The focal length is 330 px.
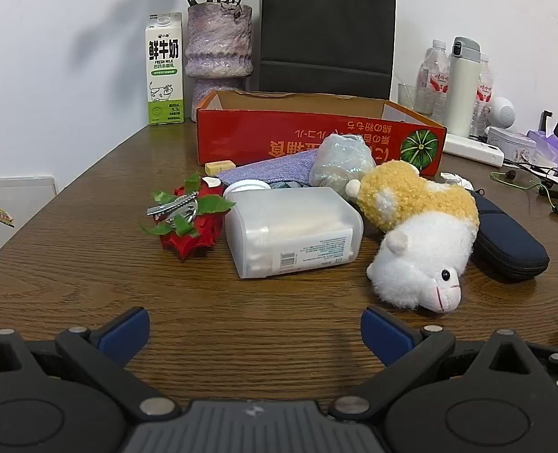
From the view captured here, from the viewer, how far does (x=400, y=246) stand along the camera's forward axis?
7.25 inches

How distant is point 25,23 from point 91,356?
96.2 centimetres

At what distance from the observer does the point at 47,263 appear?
0.700ft

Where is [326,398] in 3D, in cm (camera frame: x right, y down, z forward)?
(2.3, 8.1, 14.2)

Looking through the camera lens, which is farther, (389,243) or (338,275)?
(338,275)

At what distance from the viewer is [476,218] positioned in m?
0.214

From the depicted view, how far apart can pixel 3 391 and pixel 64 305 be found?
15.3cm

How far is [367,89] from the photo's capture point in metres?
0.591

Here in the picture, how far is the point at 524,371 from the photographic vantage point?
66 mm

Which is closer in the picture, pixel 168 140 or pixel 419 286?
pixel 419 286

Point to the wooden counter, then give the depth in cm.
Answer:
(36, 268), 20.6 cm

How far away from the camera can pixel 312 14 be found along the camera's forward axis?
0.534 metres

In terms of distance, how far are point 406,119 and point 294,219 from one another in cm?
40.9

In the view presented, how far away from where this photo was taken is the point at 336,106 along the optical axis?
59.6 cm

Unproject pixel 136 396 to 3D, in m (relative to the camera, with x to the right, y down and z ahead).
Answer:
(-0.030, 0.037, 0.060)

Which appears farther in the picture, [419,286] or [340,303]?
[340,303]

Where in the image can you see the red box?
(317, 136)

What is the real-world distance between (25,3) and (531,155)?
50.04 inches

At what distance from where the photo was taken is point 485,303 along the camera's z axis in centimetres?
20.3
